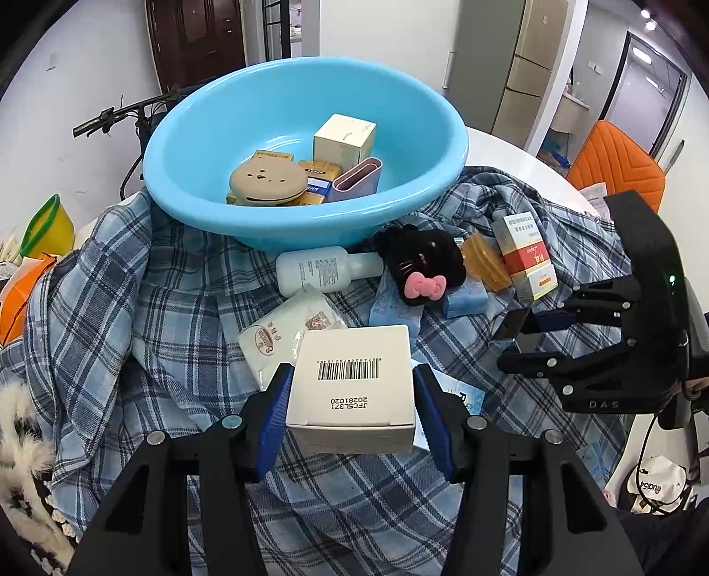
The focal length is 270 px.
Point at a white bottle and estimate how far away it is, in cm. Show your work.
Pixel: (319, 270)
Opposite edges: (327, 246), (332, 292)
Span in pixels = sqrt((332 - 327)**2 + (292 - 246)**2) = 46 px
Actual span ~ 3.8 cm
Depth = focal length * actual span / span in pixels = 270 * 3.8 / 46 = 22.3 cm
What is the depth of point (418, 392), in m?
0.104
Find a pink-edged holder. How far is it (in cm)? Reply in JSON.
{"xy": [356, 179], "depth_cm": 24.5}
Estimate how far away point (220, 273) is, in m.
0.241
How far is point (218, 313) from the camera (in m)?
0.214
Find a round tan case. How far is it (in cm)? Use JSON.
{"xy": [268, 181], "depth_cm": 24.0}
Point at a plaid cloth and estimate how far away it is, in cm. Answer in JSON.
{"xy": [168, 310], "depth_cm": 19.2}
